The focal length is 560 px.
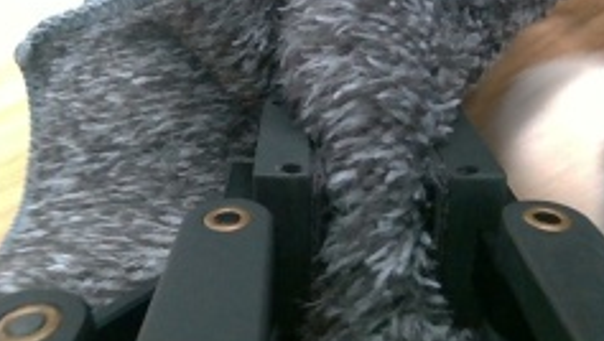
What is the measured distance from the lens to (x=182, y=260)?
6.9 centimetres

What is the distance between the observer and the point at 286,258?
0.276 ft

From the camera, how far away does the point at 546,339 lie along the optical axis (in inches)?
2.41

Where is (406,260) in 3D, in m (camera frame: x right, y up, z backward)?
(0.015, -0.013, -0.082)

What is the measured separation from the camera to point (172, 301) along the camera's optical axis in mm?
62

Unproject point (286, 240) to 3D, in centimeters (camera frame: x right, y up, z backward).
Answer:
(-0.2, -1.0, -8.4)

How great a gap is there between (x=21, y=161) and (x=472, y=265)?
0.228 metres

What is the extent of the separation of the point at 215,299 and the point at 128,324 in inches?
0.76

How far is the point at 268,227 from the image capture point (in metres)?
0.075

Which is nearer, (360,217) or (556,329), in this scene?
(556,329)

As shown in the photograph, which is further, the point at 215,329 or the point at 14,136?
the point at 14,136

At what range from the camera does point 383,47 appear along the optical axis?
9.0 centimetres

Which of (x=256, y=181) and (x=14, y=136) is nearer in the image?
(x=256, y=181)

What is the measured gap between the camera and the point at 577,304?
0.060m

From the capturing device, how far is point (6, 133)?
264mm

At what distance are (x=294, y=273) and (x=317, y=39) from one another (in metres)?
0.039

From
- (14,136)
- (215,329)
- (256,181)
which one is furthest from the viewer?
(14,136)

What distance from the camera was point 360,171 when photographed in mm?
85

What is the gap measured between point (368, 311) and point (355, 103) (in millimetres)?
32

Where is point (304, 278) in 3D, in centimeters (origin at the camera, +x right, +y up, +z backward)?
(0.0, -1.6, -8.5)

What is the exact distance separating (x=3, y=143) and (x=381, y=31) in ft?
0.745

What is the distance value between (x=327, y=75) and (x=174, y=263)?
0.130 feet

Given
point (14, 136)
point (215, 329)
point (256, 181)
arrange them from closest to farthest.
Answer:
1. point (215, 329)
2. point (256, 181)
3. point (14, 136)
